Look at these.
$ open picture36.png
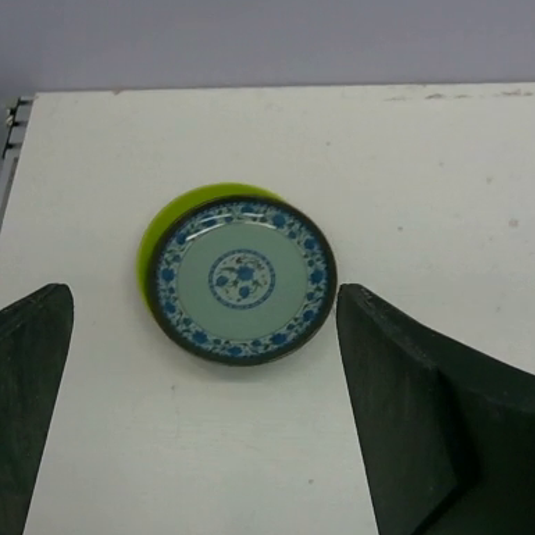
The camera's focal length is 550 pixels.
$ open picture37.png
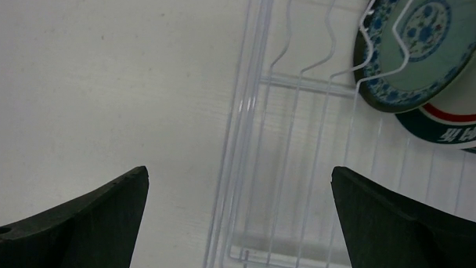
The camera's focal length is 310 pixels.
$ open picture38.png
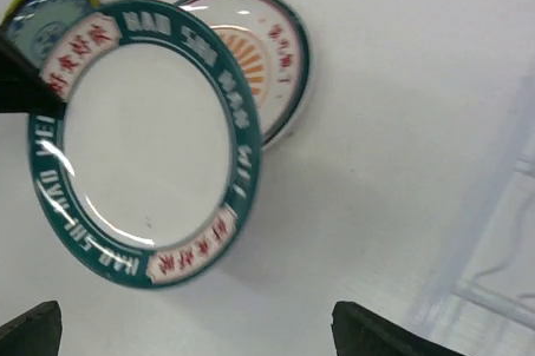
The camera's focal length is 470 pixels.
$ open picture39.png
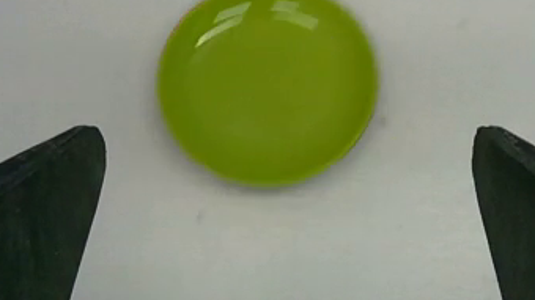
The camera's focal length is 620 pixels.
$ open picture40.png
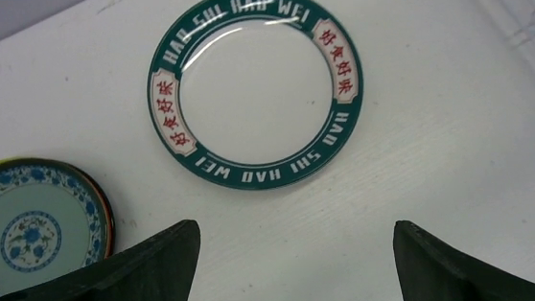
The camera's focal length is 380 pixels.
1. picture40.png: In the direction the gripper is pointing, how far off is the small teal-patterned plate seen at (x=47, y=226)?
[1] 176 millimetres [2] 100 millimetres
2
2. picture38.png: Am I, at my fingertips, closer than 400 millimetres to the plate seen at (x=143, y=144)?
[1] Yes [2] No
1
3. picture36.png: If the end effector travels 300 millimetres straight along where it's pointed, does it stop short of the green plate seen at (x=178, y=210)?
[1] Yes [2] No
2
